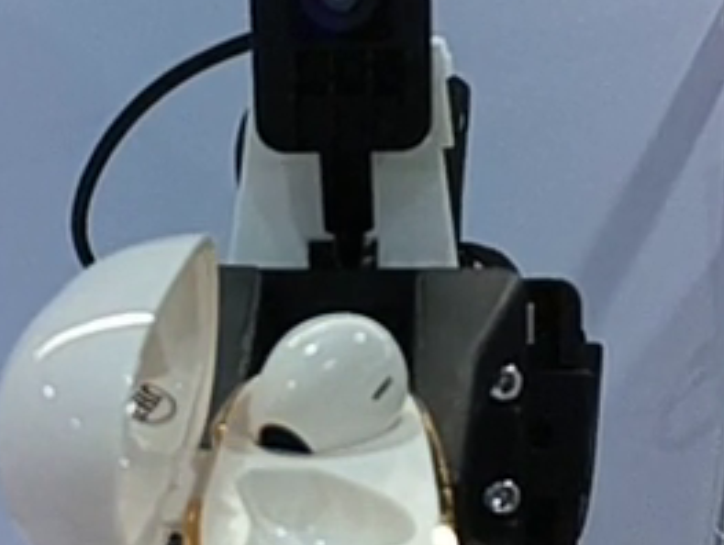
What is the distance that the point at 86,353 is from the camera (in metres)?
0.086

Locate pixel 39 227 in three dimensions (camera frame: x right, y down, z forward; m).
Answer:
(-0.320, -0.041, 0.895)

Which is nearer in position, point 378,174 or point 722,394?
point 378,174

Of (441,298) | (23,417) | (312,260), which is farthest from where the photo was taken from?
(312,260)

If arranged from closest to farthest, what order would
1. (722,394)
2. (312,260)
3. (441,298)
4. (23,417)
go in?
(23,417), (441,298), (312,260), (722,394)

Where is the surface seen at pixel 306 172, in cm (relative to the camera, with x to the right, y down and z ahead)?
(-1.1, -2.0, 18.7)

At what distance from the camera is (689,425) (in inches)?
35.37

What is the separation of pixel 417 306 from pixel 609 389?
0.763 metres

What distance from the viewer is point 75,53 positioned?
88.0 centimetres

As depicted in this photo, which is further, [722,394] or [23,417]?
[722,394]

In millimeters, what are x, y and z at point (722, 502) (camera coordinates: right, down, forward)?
(368, 242, 902)

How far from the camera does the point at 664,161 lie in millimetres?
874

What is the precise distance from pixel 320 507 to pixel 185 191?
0.829m

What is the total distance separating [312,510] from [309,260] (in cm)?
12.1

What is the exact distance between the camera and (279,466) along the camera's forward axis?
84mm

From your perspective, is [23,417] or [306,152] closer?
[23,417]

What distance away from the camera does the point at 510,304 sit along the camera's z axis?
169 mm

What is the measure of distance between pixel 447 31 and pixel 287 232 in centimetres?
71.5

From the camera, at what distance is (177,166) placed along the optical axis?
88.6 cm

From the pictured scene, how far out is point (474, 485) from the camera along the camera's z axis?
0.530 ft

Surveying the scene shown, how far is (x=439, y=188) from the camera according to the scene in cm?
20.8

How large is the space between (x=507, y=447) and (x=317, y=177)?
0.065m

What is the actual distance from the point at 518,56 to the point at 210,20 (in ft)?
0.982
